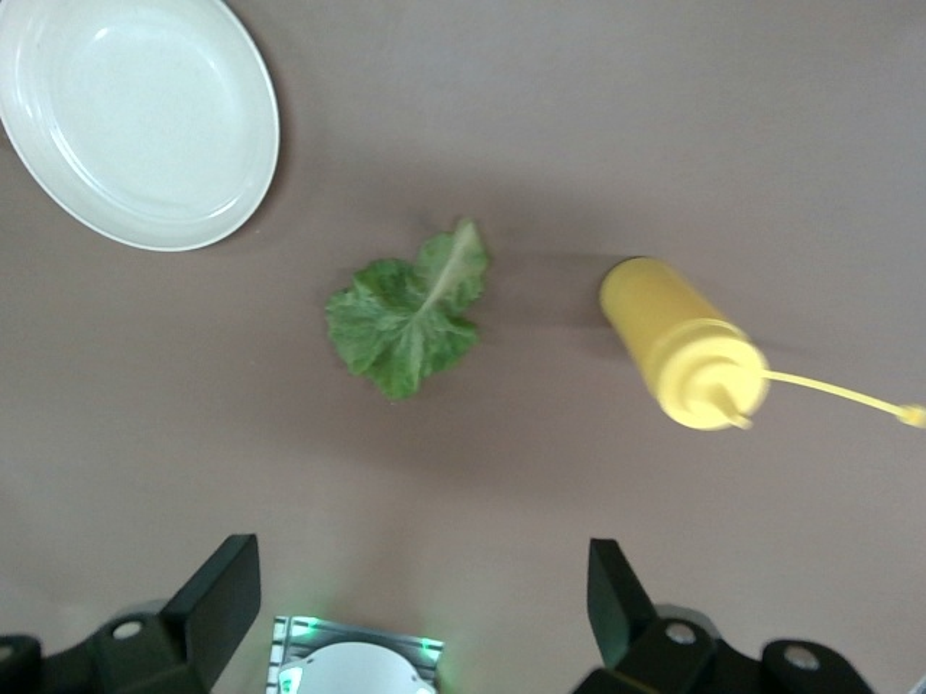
For the jaws to reach the cream-white plate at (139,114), they need to travel 9.1 inches left, 8.1 inches up and 11.0 inches forward.
The fingertips would draw even with the yellow squeeze bottle after a forward move of 5.9 inches.
Aligning the TCP with the green lettuce leaf requires a shift to the left.
